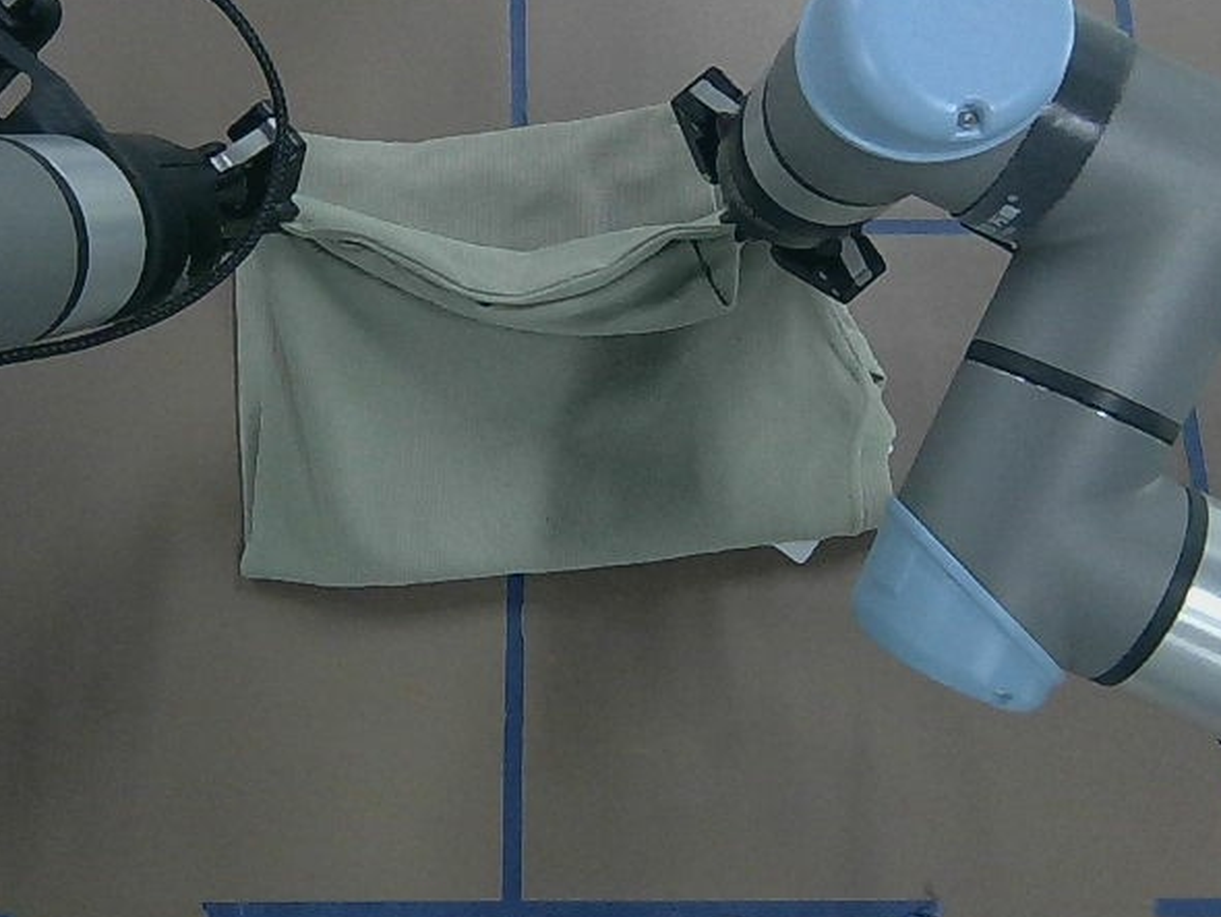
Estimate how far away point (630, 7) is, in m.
0.962
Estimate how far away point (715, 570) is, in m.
0.822
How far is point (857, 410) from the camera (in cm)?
82.4
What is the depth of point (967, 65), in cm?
43.5
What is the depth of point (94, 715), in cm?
79.2
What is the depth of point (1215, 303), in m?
0.466
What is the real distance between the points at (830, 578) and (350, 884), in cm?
31.2
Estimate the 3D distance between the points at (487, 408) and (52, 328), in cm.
34.7
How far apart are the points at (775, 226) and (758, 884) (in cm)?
36.3
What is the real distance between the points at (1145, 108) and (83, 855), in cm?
62.7
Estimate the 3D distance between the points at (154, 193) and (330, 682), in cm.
34.2
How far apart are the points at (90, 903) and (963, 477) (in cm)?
52.6
